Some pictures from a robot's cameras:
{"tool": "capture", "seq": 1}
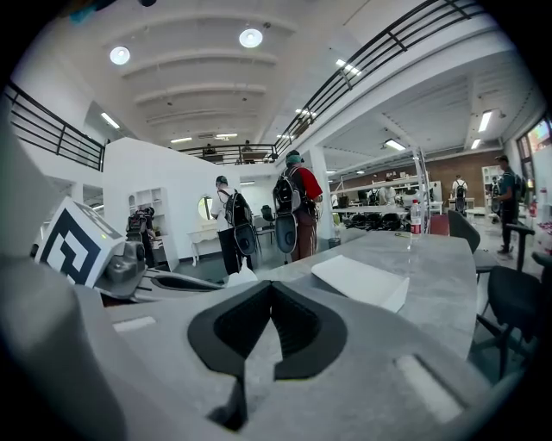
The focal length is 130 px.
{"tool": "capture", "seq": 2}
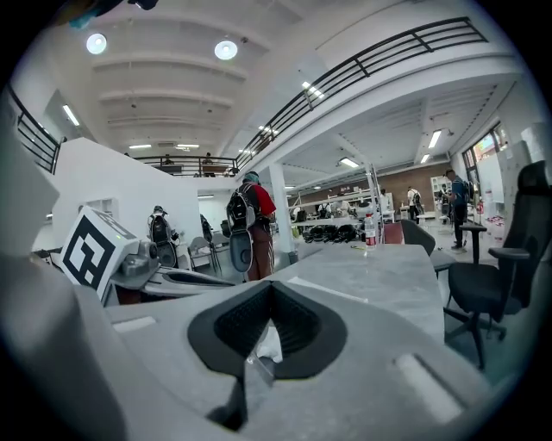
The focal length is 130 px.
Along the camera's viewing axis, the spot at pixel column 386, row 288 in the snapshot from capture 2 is 0.33m out.
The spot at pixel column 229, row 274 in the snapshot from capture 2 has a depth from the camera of 2.65m.
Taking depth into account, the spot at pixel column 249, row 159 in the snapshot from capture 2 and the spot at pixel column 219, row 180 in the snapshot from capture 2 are 1.37m apart.
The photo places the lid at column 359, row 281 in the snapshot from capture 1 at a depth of 0.29m.
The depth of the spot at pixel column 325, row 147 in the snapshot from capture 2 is 3.11m.
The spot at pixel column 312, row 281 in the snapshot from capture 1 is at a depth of 0.40m.
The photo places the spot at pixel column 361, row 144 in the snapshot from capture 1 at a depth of 3.22m.
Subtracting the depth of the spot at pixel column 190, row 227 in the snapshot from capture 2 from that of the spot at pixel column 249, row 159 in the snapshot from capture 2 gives 1.82m.
